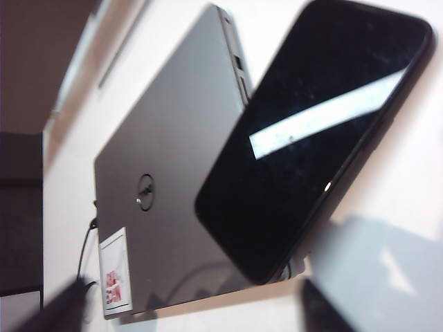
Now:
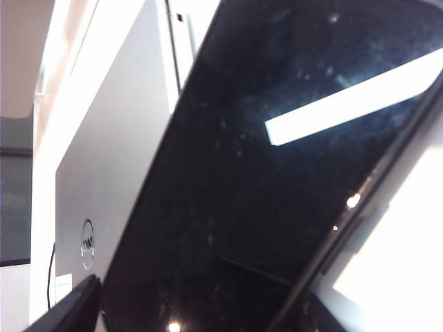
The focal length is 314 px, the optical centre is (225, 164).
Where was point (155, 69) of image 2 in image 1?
[213, 50]
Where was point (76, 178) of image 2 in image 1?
[126, 152]
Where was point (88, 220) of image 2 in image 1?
[146, 175]
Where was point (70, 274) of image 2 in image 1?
[122, 228]
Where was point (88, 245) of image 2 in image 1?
[148, 192]
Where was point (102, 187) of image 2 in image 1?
[161, 144]
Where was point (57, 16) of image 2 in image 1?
[81, 40]
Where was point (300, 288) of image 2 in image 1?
on the gripper
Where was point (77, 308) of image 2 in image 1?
on the gripper
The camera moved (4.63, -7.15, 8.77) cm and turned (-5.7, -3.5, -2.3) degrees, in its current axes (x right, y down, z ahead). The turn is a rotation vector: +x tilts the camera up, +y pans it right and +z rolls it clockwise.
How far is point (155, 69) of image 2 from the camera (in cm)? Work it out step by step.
In image 1: (213, 50)
Lens distortion: small
Without the rotation = (213, 50) rotated by (5.7, 3.5, 2.3) degrees = (238, 13)
Disparity in x = 238 - 155 = 83 px
Pixels from centre = 238 - 225 = 13 px
Depth = (focal length × move right - pixels from centre × move ahead) / disparity = (314 × 4.63 - 13 × 8.77) / 83 = (1453.82 - 114.01) / 83 = 1339.81 / 83 = 16.1 cm
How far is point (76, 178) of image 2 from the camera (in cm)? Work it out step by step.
In image 1: (126, 152)
Lens distortion: small
Without the rotation = (126, 152) rotated by (5.7, 3.5, 2.3) degrees = (147, 117)
Disparity in x = 147 - 76 = 71 px
Pixels from centre = 147 - 225 = -78 px
Depth = (focal length × move right - pixels from centre × move ahead) / disparity = (314 × 4.63 - (-78) × 8.77) / 71 = (1453.82 - (-684.06)) / 71 = 2137.88 / 71 = 30.1 cm
